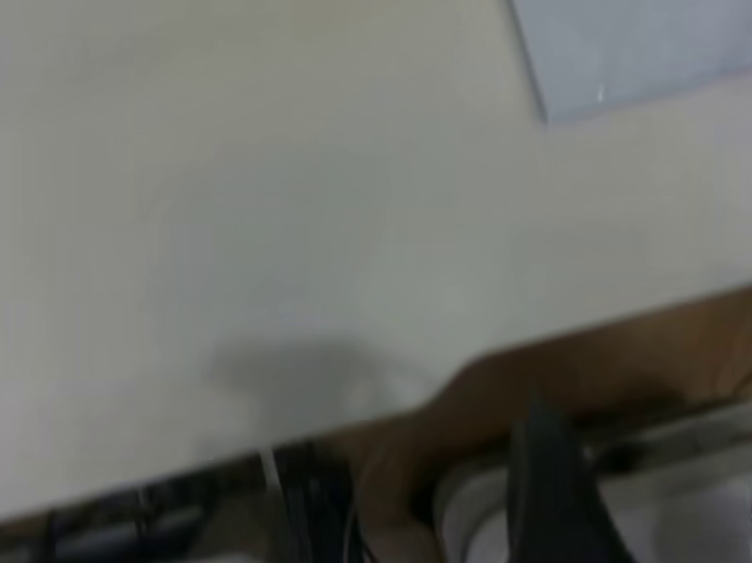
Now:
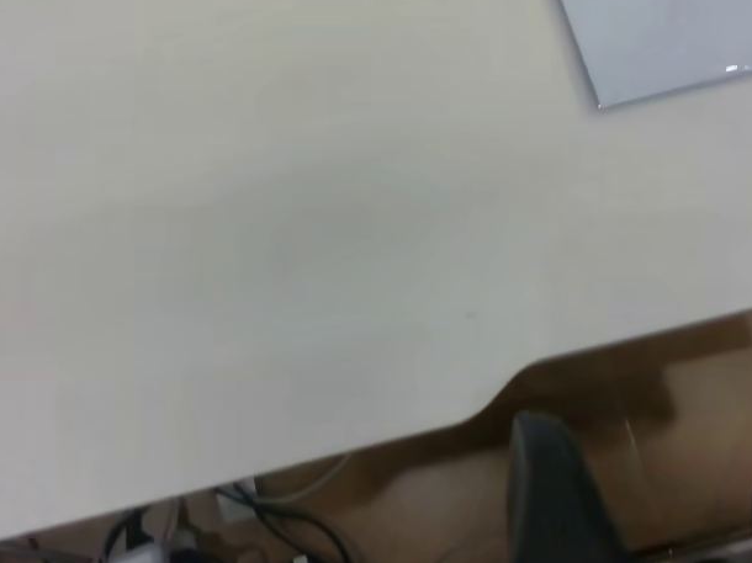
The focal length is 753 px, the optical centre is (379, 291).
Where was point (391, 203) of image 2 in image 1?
[348, 216]
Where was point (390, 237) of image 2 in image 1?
[348, 249]
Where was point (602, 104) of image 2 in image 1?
[546, 113]
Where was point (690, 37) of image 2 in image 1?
[633, 43]
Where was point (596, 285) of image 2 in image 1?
[533, 291]
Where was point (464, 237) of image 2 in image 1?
[416, 248]
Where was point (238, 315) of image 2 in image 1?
[210, 328]
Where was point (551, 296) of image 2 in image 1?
[494, 302]
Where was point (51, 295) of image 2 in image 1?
[30, 312]
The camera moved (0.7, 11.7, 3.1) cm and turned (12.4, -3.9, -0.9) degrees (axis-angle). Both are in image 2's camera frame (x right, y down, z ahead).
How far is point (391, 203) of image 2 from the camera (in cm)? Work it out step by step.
Match in image 1: (348, 216)
Lens distortion: small
Corrected for the turn = (348, 216) rotated by (-12.4, 3.9, 0.9) degrees = (399, 380)
Shift in y = 380 − 203 = 177 px
Pixels from centre = 380 − 291 = 89 px
Depth = (focal length × move down − pixels from centre × move ahead) ÷ shift = (753 × 11.7 − 89 × 3.1) ÷ 177 = (8810.1 − 275.9) ÷ 177 = 8534.2 ÷ 177 = 48.2 cm
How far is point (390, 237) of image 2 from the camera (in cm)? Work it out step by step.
Match in image 1: (348, 249)
Lens distortion: small
Corrected for the turn = (348, 249) rotated by (-12.4, 3.9, 0.9) degrees = (399, 413)
Shift in y = 413 − 237 = 176 px
Pixels from centre = 413 − 291 = 122 px
Depth = (focal length × move down − pixels from centre × move ahead) ÷ shift = (753 × 11.7 − 122 × 3.1) ÷ 176 = (8810.1 − 378.2) ÷ 176 = 8431.9 ÷ 176 = 47.9 cm
